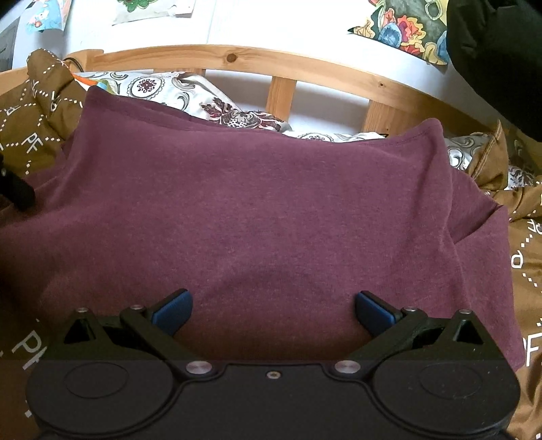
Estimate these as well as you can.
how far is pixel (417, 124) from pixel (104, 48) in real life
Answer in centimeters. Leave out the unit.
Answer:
80.4
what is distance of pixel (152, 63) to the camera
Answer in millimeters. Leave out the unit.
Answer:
406
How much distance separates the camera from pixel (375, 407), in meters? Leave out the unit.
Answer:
0.040
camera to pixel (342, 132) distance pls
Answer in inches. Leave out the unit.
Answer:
18.9
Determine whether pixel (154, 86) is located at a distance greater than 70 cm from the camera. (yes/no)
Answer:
no
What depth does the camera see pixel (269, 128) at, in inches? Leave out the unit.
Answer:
15.3
